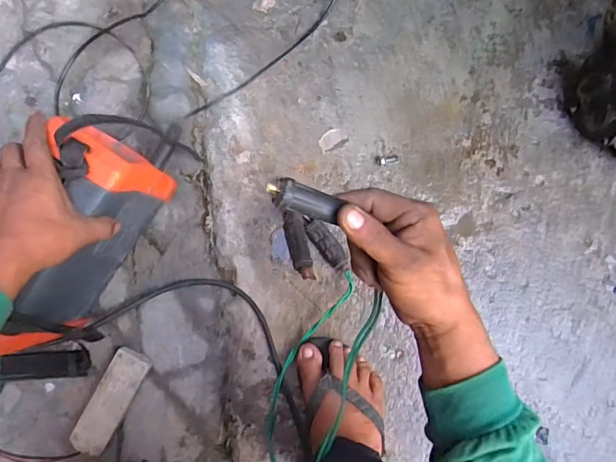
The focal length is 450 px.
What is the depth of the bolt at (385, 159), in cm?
64.0
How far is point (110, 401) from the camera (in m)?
0.578
